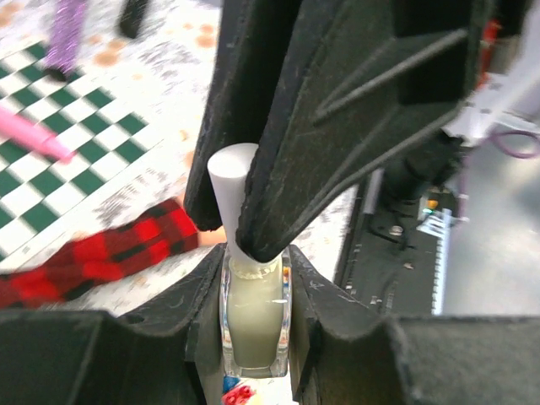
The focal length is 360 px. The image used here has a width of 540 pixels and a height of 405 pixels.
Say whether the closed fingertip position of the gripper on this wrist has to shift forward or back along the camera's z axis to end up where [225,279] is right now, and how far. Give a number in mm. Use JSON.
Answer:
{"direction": "back", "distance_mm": 43}

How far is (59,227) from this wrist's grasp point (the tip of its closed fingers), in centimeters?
39.9

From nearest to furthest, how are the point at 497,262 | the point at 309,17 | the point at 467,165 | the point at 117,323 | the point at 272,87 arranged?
the point at 117,323 → the point at 309,17 → the point at 272,87 → the point at 497,262 → the point at 467,165

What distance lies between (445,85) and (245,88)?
0.059m

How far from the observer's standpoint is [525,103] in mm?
718

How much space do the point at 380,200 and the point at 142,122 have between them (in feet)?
1.263

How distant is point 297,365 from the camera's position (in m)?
0.098

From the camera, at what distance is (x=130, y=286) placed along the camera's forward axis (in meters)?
0.431

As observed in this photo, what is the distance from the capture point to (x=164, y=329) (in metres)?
0.065

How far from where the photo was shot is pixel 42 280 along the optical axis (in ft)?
1.223

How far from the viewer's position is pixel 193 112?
0.590 metres

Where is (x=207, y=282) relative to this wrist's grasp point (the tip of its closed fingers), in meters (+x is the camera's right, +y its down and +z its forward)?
(-0.012, 0.002, -0.047)

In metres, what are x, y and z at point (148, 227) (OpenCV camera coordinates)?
(-0.141, 0.029, 0.419)

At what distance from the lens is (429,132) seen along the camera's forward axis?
10.6 centimetres

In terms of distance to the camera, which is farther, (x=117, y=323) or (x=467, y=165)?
(x=467, y=165)

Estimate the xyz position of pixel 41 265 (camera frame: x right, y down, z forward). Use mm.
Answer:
(-253, 70, 393)

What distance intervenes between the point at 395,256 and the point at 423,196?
0.126m

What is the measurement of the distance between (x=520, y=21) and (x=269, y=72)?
70mm

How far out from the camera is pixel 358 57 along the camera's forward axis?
0.278 ft

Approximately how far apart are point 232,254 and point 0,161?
1.716ft

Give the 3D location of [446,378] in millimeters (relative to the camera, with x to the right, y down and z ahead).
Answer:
(15, 15, 31)

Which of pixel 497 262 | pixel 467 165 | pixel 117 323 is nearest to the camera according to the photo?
pixel 117 323

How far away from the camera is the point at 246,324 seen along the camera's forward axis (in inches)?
3.89

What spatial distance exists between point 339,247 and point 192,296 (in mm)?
439

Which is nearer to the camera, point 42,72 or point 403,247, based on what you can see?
point 403,247

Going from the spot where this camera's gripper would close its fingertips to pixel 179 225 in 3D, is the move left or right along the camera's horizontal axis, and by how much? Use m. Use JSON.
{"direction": "left", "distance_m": 0.103}

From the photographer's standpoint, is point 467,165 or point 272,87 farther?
point 467,165
